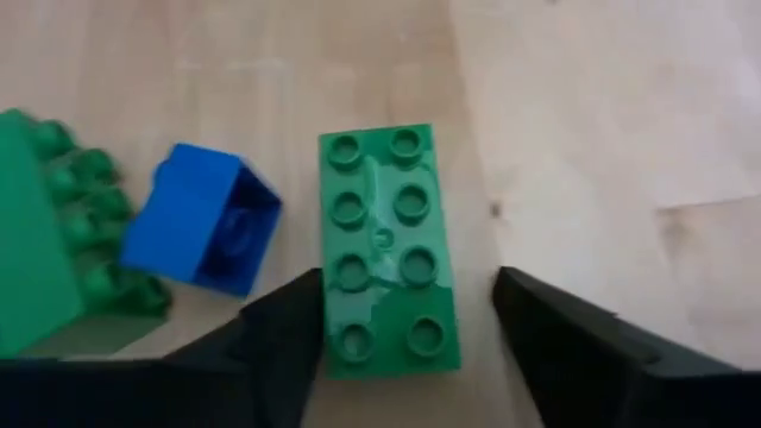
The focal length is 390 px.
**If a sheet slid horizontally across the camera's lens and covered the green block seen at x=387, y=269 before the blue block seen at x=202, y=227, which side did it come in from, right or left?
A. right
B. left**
A.

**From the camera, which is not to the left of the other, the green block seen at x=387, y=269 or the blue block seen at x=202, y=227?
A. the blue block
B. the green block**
B.

